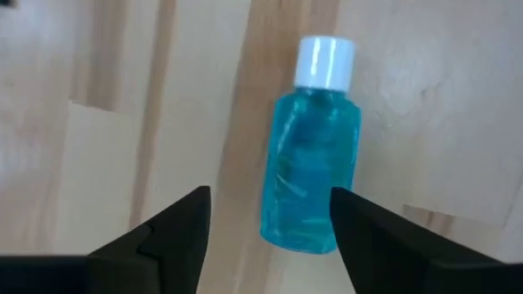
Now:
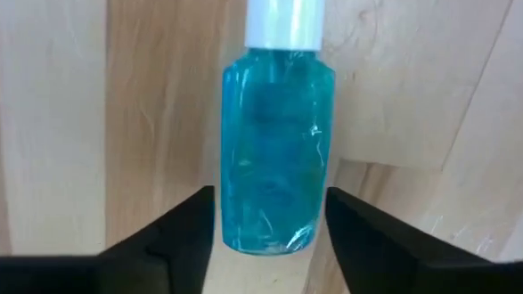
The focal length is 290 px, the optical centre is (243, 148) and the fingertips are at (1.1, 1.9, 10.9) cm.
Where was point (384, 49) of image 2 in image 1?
[442, 119]
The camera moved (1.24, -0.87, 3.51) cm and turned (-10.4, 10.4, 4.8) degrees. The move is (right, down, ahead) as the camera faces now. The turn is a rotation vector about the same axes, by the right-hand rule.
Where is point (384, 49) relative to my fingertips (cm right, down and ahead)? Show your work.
Same point in image 1: (442, 119)
Lens distortion: small, but there's too little parallax to triangulate reliably
Depth ≈ 10.0 cm
Right of the camera = (x − centre x) × depth / focal length = (384 − 243) × 10.0 / 290 = 4.9 cm
Down from the camera = (y − centre y) × depth / focal length = (49 − 148) × 10.0 / 290 = -3.4 cm
From the fingertips = (right, down, depth) − fingertips = (4.9, -3.4, 10.0) − (1.1, 1.9, 10.9) = (3.8, -5.3, -0.9) cm
Between the fingers? no
